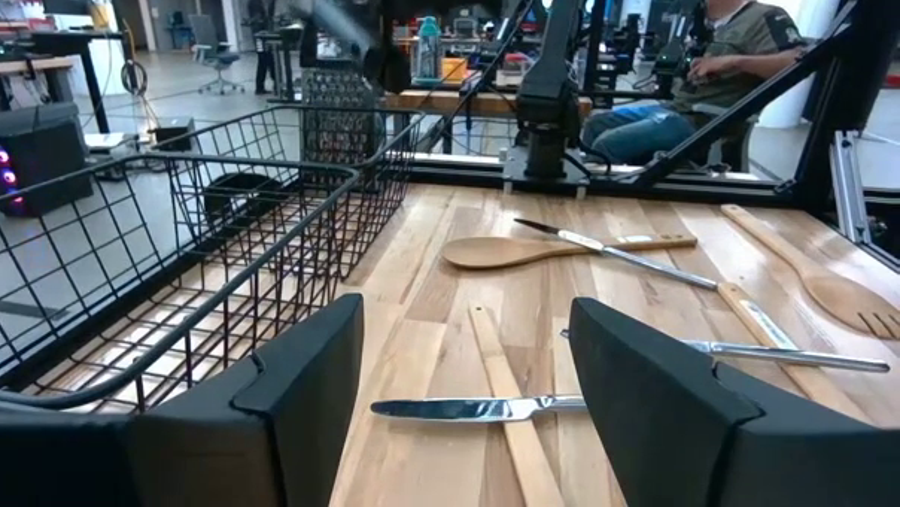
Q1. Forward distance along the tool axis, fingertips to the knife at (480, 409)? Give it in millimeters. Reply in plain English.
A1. For the fingertips to be even with the knife at (480, 409), the arm must advance 160 millimeters.

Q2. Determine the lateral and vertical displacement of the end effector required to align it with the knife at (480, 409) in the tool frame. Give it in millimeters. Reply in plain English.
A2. In the end effector's frame, pointing the fingers straight at the knife at (480, 409) calls for a shift of 24 millimeters to the right and 152 millimeters down.

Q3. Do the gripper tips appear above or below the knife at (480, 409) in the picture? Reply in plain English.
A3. In the picture, the gripper tips are above the knife at (480, 409).

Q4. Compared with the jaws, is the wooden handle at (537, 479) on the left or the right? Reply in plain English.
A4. Compared with the jaws, the wooden handle at (537, 479) is off to the right.

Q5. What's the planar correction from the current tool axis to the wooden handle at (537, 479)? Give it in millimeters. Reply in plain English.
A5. To line the gripper up with the wooden handle at (537, 479) in its own frame, it should move 51 millimeters to the right and 158 millimeters down.

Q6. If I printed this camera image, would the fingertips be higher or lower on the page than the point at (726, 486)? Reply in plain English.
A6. In the camera image, the fingertips appear higher than the point at (726, 486).

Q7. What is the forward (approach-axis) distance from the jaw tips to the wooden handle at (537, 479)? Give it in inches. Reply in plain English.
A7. The along-axis distance from the fingertips to the wooden handle at (537, 479) works out to 4.3 inches.

